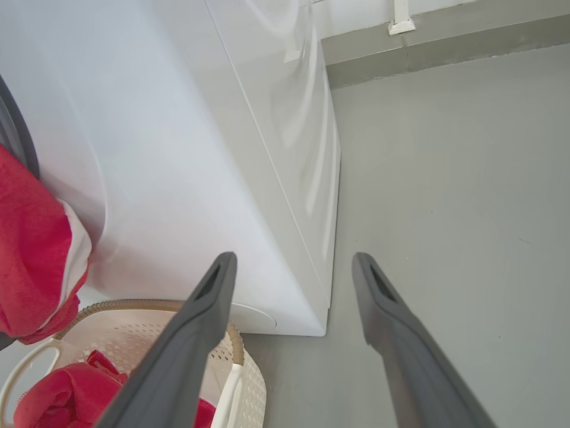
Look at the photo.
Give me the range from the camera to the surface at (177, 76). [centimeters] A rough figure will do.
From the viewpoint of this photo, the surface at (177, 76) is 16 centimetres away.
Work out how far the surface at (213, 391) is from the surface at (177, 76). [centimeters] A rough figure will do.
The segment joining the surface at (213, 391) and the surface at (177, 76) has a length of 41 centimetres.
Give me the direct distance from the surface at (293, 213) to the surface at (231, 216). [centimeters] A rough figure will do.
The Euclidean distance from the surface at (293, 213) to the surface at (231, 216) measures 9 centimetres.
How much farther into the scene does the surface at (388, 249) lie than the surface at (231, 216), in centimeters? A rough figure will do.
Depth-wise, the surface at (388, 249) exceeds the surface at (231, 216) by 28 centimetres.
Find the distance between the surface at (167, 309) and the camera. [centimeters] A rough figure will do.
Seen from the camera, the surface at (167, 309) lies at a depth of 37 centimetres.
Identify the one closer to the camera: the surface at (293, 213) or the surface at (213, 391).
Looking at the surface at (293, 213) and the surface at (213, 391), what sits nearer the lens is the surface at (293, 213).
What is the distance between the camera and the surface at (302, 266), in centimeters? A rough figure will do.
The depth at the surface at (302, 266) is 33 centimetres.
distance the surface at (302, 266) and the surface at (167, 309)
[centimeters] A rough figure will do.
Straight-line distance, the surface at (302, 266) to the surface at (167, 309): 19 centimetres.
